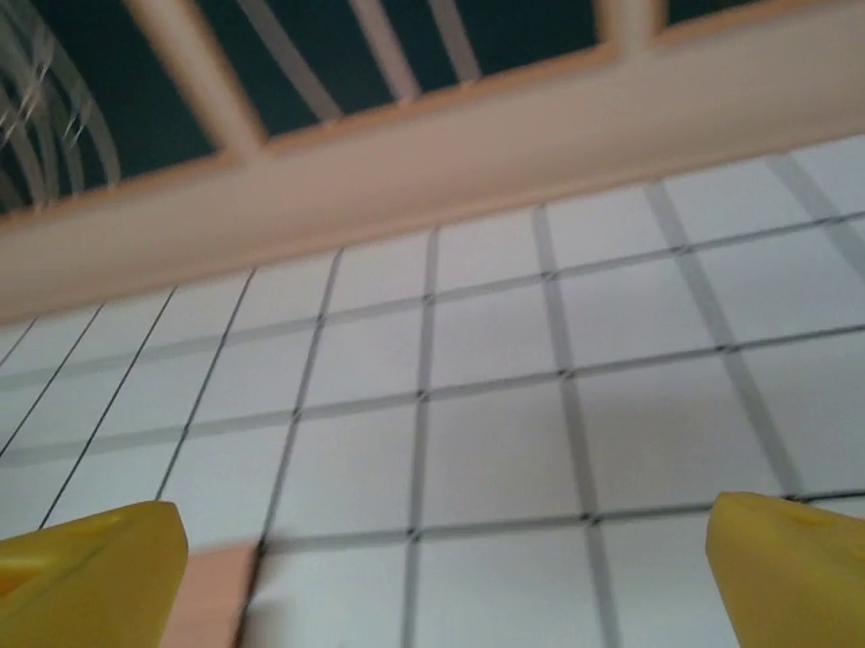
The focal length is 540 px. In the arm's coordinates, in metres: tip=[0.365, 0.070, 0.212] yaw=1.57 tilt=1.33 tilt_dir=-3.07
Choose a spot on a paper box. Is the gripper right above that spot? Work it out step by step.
Paper box: pixel (210, 594)
Going straight down, the gripper lands: below the picture
Offset right in the picture ≈ -0.203 m
Offset up in the picture ≈ 0.089 m
Picture right, in the arm's axes = (cos(yaw), sin(yaw)) = (cos(1.57), sin(1.57)) = (0.001, 1.000)
Picture up, in the arm's axes = (-sin(yaw), cos(yaw)) = (-1.000, 0.001)
Move = offset right · picture right + offset up · picture up = -0.203 · (0.001, 1.000) + 0.089 · (-1.000, 0.001) = (-0.089, -0.203) m
Target = tip + move = (0.365, 0.070) + (-0.089, -0.203) = (0.276, -0.133) m
Length of the move = √((-0.089)² + (-0.203)²) = 0.222 m
Lined up (within 0.02 m)? 0.222 ≥ 0.02, so no
